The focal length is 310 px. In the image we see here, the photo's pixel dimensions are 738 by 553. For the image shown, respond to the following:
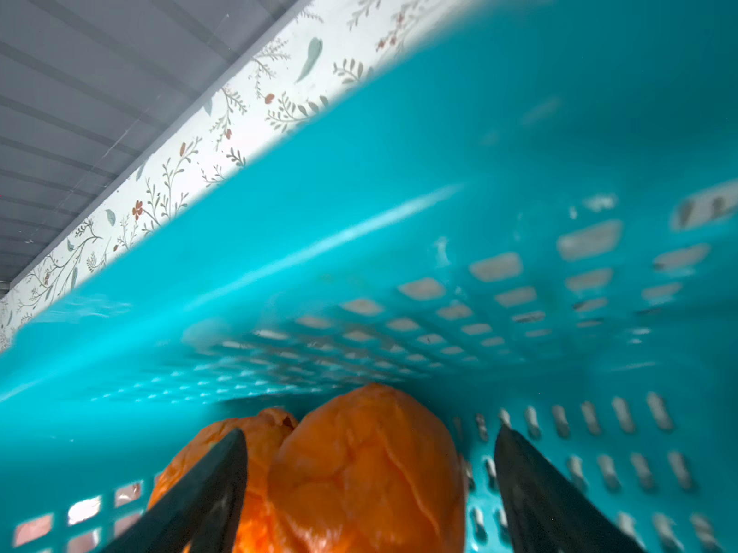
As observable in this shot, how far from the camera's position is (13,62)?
253mm

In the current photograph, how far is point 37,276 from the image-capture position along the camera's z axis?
1.413 feet

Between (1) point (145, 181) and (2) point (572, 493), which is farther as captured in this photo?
(1) point (145, 181)

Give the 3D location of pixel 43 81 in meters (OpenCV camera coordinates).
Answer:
(-0.282, -0.158, 0.272)

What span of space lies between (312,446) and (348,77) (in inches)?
6.75

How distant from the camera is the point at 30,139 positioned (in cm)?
32.3

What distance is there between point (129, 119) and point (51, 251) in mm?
251

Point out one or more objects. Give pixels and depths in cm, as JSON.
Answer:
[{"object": "wrinkled orange", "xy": [363, 469], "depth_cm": 8.5}]

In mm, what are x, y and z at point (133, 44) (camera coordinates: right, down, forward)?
(-194, -179, 258)

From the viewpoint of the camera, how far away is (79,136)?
0.329 m

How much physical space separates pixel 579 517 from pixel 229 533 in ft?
0.280

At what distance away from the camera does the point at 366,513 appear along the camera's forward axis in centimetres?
7.9

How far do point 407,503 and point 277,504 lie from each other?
0.119 ft

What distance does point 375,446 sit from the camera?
0.087 metres

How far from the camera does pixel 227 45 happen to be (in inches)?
10.26

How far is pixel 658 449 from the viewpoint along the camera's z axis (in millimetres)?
89

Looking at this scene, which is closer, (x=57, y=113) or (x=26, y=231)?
(x=57, y=113)

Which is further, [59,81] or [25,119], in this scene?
[25,119]
